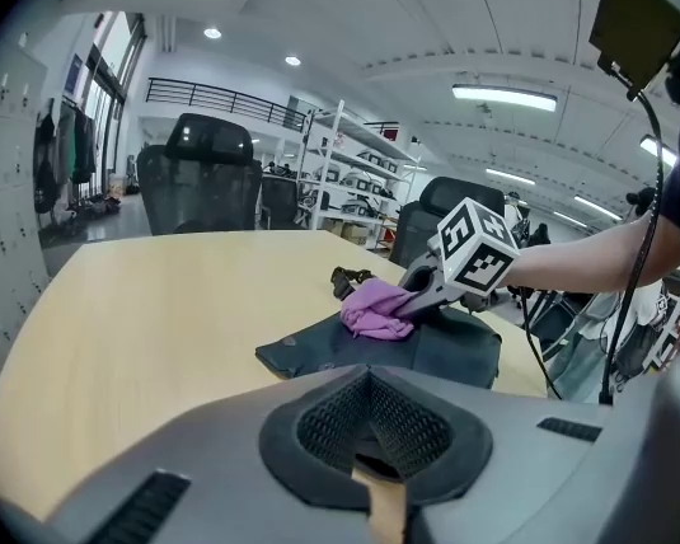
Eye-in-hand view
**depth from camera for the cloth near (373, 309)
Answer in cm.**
About 29.0 cm

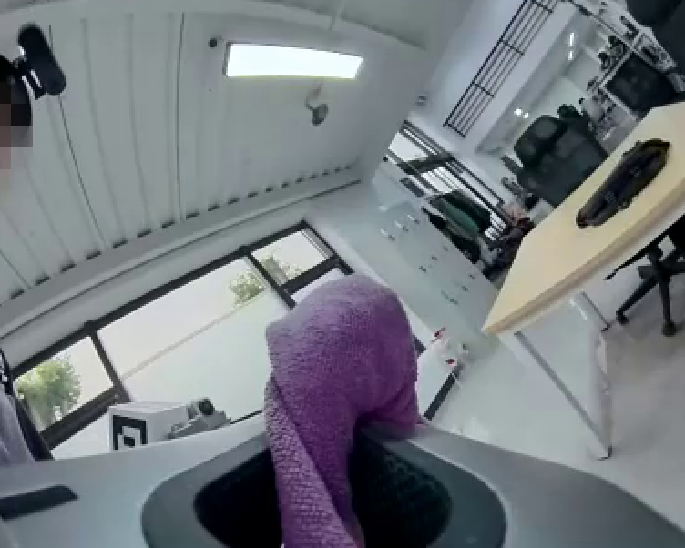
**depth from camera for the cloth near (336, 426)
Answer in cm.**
About 8.3 cm

